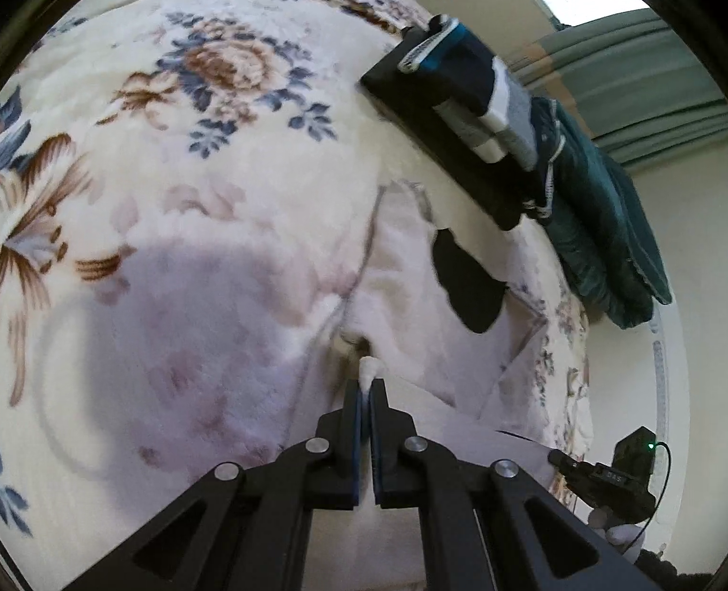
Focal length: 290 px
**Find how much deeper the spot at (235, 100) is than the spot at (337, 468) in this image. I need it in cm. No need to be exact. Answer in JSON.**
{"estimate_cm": 11}

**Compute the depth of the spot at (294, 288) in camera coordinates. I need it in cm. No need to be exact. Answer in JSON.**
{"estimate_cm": 18}

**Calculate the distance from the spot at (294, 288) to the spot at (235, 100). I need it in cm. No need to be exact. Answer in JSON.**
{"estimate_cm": 16}

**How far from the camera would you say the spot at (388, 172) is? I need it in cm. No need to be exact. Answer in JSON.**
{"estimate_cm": 28}

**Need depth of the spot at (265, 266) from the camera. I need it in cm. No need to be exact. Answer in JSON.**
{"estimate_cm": 17}

